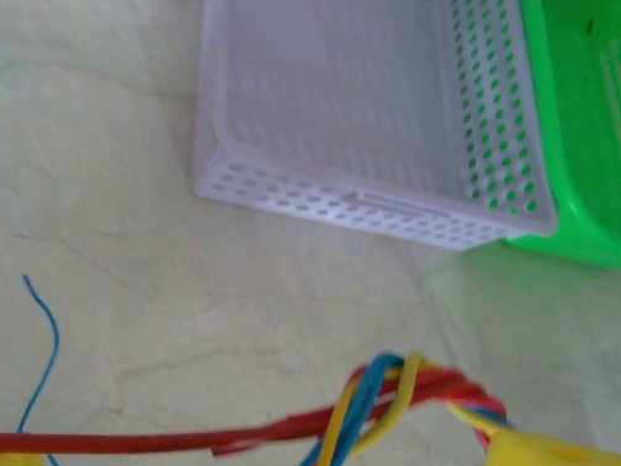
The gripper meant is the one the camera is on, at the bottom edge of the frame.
Horizontal alignment with the white basket at (366,104) requires moving which way, left or right?
right

I need the approach-axis distance from the fingertips to the white basket at (366,104). A rough figure will do.
about 0.36 metres

Looking through the gripper camera, what's the vertical distance between the gripper's aim line and the white basket at (366,104)? A rough figure will do.
up 0.03 metres

